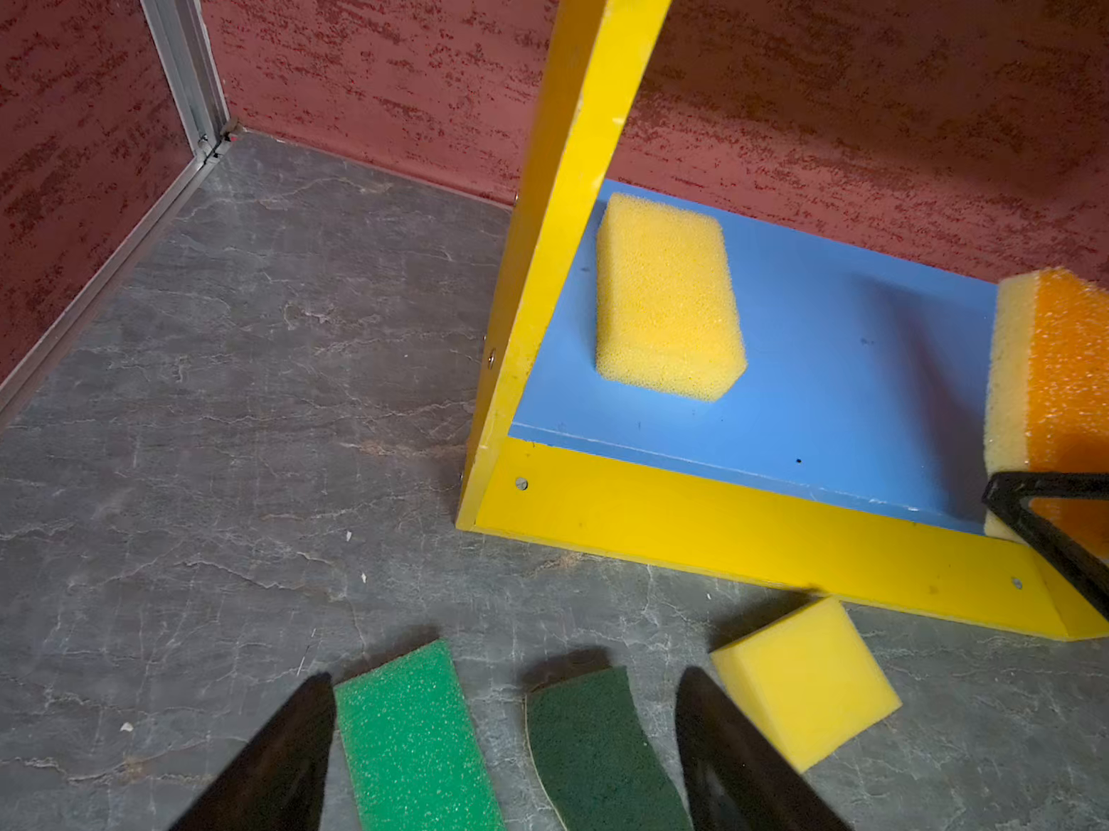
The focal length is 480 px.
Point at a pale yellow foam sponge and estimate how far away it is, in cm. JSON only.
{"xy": [669, 339], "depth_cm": 23.7}
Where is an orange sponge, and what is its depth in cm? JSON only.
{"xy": [1067, 333], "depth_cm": 20.8}
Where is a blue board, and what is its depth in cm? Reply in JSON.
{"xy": [849, 421], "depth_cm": 26.7}
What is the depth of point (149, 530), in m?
0.305
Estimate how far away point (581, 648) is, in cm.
32.1
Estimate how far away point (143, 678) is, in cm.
26.9
